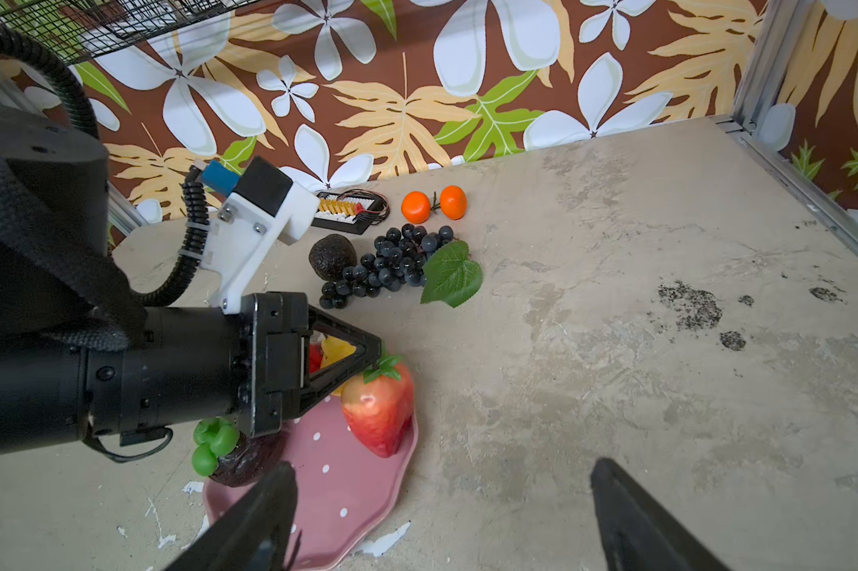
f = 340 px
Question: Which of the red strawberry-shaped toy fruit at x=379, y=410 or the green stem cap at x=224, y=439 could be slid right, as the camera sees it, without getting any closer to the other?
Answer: the red strawberry-shaped toy fruit

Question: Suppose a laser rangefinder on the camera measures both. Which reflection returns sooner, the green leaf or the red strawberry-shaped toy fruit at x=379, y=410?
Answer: the red strawberry-shaped toy fruit

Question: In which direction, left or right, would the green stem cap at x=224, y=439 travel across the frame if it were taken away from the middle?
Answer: left

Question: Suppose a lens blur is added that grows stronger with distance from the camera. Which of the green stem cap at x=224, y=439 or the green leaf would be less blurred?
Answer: the green stem cap

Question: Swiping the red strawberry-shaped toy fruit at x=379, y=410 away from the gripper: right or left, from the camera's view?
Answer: left

